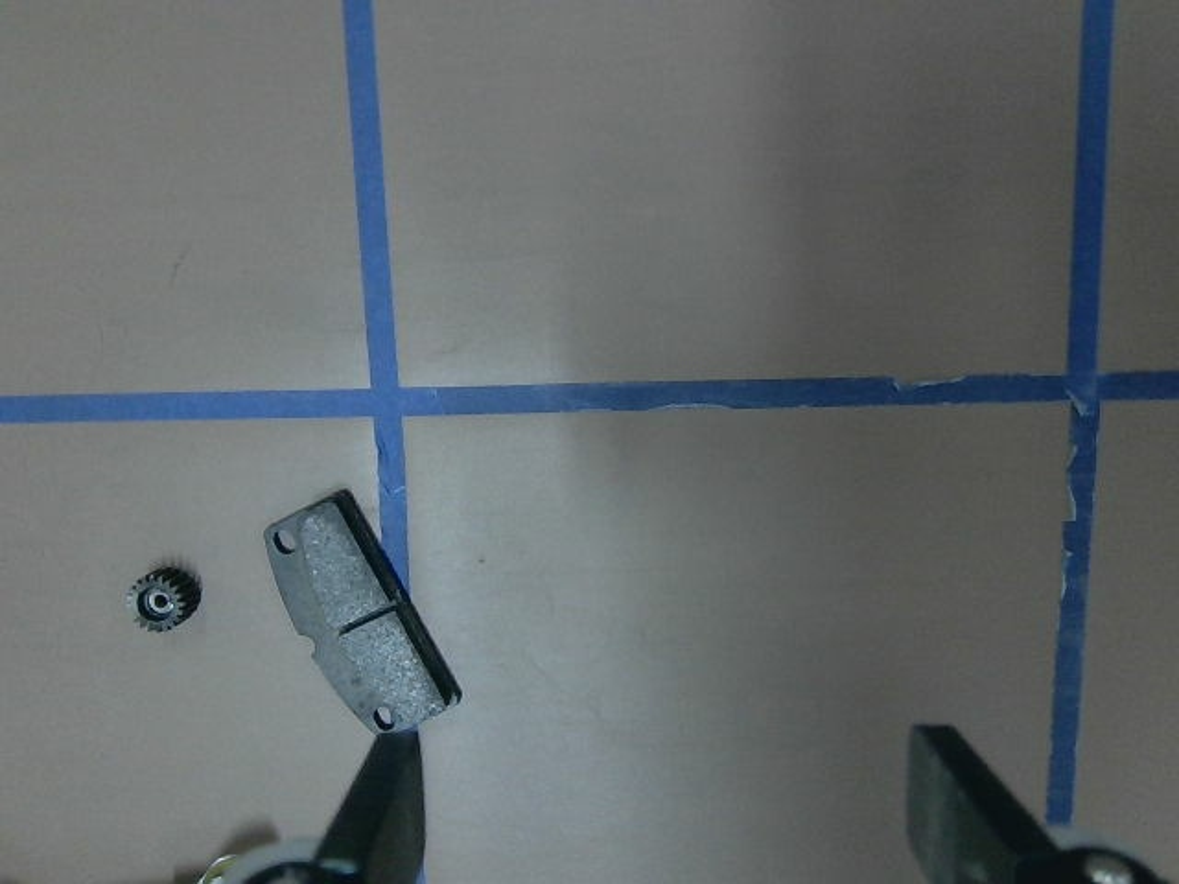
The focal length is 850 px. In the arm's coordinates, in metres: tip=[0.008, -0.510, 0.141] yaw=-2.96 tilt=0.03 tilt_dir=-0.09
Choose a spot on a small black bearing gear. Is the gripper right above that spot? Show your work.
Small black bearing gear: at (166, 597)
Where the gripper would land: (646, 562)
Gap right in the picture ≈ -0.174 m
Gap up in the picture ≈ -0.010 m
Picture right, in the arm's axes = (cos(yaw), sin(yaw)) = (cos(-2.96), sin(-2.96)) = (-0.984, -0.181)
Picture up, in the arm's axes = (-sin(yaw), cos(yaw)) = (0.181, -0.984)
Move = gap right * picture right + gap up * picture up = -0.174 * (-0.984, -0.181) + (-0.010) * (0.181, -0.984) = (0.169, 0.041) m
Goal = tip + move = (0.008, -0.510) + (0.169, 0.041) = (0.177, -0.469) m
Length of the move = sqrt(0.169^2 + 0.041^2) = 0.174 m
Lined up (within 0.02 m)? 0.174 >= 0.02, so no
